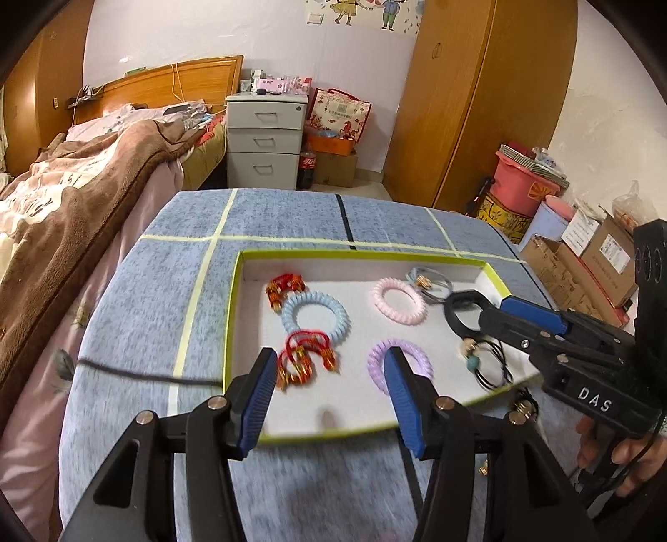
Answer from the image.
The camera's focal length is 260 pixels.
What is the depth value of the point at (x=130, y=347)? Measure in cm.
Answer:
That's 15.4 cm.
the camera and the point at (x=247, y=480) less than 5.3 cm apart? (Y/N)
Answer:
N.
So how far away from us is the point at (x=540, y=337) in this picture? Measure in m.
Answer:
Estimated at 0.104 m.
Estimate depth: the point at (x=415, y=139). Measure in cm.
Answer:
I'd say 117.1 cm.
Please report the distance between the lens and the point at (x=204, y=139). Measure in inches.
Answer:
Roughly 35.6 in.
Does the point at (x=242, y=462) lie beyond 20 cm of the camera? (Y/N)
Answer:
N.
